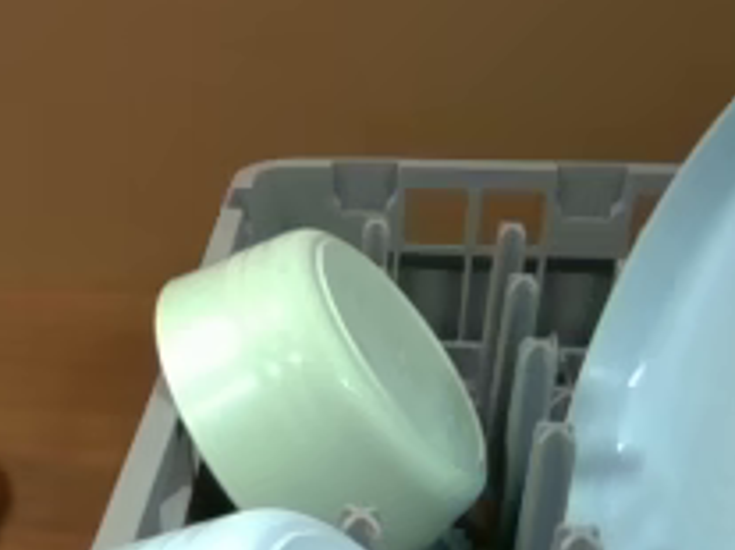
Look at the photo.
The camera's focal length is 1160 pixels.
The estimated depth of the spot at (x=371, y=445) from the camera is 320 millimetres.
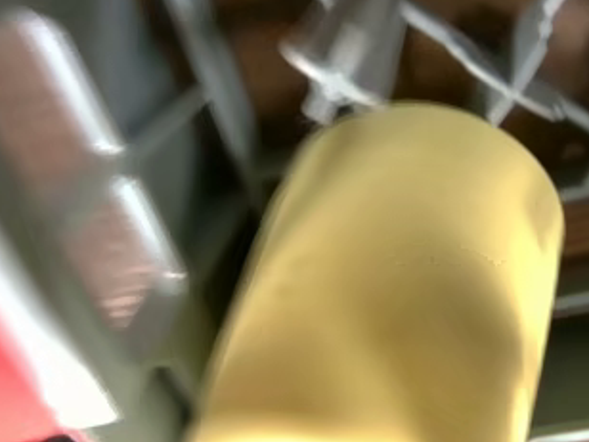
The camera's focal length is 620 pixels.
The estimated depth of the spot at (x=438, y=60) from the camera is 166 millimetres.
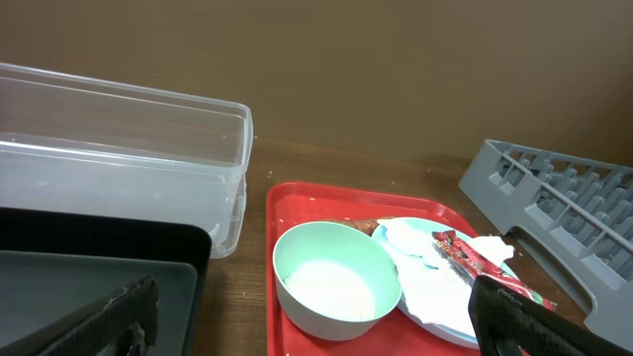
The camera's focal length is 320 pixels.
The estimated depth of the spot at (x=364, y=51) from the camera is 556 millimetres.
